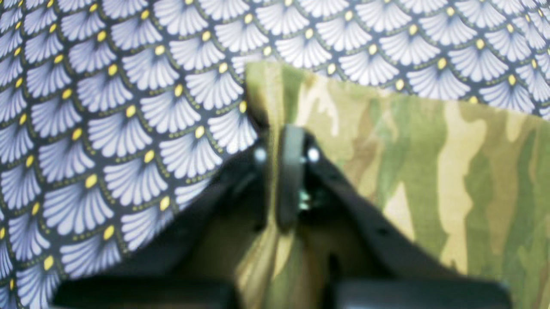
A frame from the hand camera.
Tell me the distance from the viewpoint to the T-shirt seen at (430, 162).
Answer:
11.4cm
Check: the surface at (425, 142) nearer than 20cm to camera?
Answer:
Yes
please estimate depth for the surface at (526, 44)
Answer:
13.1cm
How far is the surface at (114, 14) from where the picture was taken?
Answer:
14.7cm
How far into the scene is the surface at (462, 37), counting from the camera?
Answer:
13.4cm
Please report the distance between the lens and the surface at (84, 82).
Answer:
13.5cm
